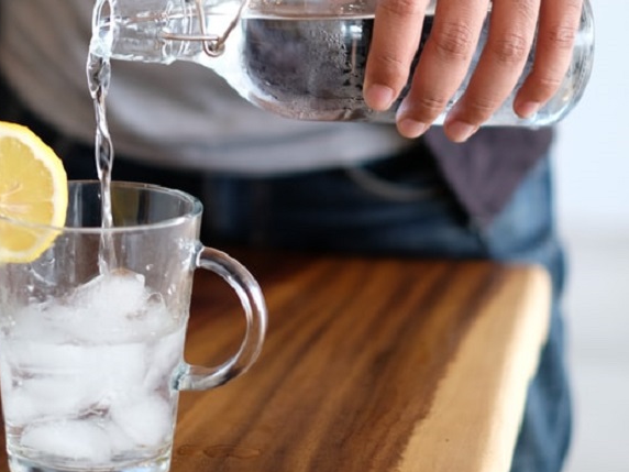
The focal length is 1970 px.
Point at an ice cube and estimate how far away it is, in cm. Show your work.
Position in the image: (69, 440)
Opposite edges: (21, 435), (110, 445)
Size in pixels = √((110 − 21)² + (445 − 435)²) = 90 px
Actual size ≈ 3.4 cm
Depth = focal length × actual size / size in pixels = 1970 × 3.4 / 90 = 74.4 cm
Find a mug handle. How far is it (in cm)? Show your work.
Position in the image: (251, 317)
Opposite edges: (219, 385), (239, 262)
Size in pixels = √((239 − 219)² + (385 − 262)²) = 125 px
Actual size ≈ 4.8 cm
Depth = focal length × actual size / size in pixels = 1970 × 4.8 / 125 = 75.6 cm
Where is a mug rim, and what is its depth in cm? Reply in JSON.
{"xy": [117, 228], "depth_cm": 72.9}
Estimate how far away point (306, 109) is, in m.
0.875
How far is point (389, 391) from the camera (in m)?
0.860
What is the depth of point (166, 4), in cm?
82.1
